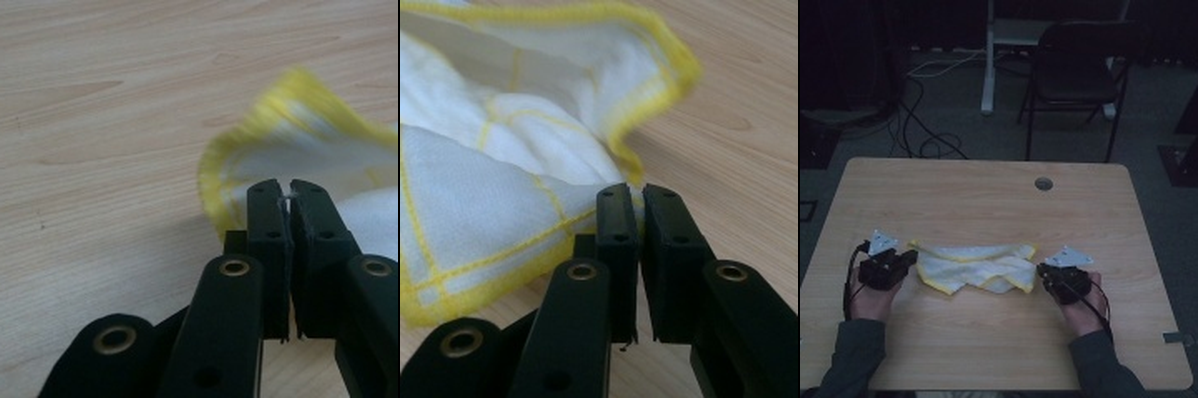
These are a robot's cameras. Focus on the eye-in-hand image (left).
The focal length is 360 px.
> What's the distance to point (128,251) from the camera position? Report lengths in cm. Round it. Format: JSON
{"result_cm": 17}
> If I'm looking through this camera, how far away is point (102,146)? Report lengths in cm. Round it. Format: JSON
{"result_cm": 21}
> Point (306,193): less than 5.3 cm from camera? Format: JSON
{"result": false}
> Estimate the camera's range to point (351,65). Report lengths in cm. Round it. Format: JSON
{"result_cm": 26}
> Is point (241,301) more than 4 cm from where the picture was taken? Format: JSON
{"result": true}
